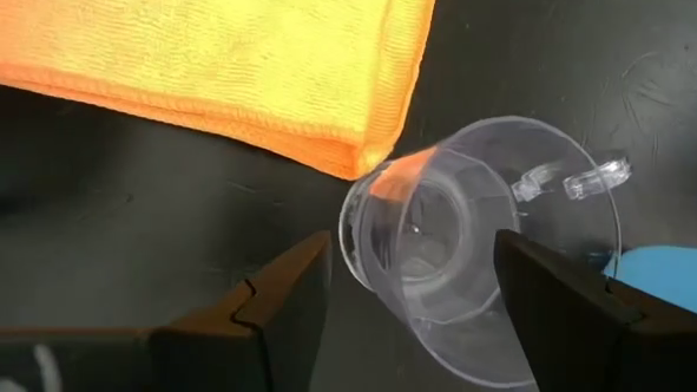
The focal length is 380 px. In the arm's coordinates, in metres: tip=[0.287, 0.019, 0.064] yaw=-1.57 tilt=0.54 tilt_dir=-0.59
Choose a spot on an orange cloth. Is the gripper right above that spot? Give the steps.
Orange cloth: at (263, 56)
Where the gripper would land: (354, 238)
Gap right in the image: about -0.043 m
Gap up in the image: about 0.077 m
Image right, in the arm's axes = (cos(yaw), sin(yaw)) = (cos(-1.57), sin(-1.57)) = (0.001, -1.000)
Image up, in the arm's axes = (-sin(yaw), cos(yaw)) = (1.000, 0.001)
Move = gap right * image right + gap up * image up = -0.043 * (0.001, -1.000) + 0.077 * (1.000, 0.001) = (0.077, 0.043) m
Goal = tip + move = (0.287, 0.019) + (0.077, 0.043) = (0.364, 0.062) m
Distance to move = sqrt(0.077^2 + 0.043^2) = 0.088 m
Lined up (within 0.02 m)? 0.088 >= 0.02, so no
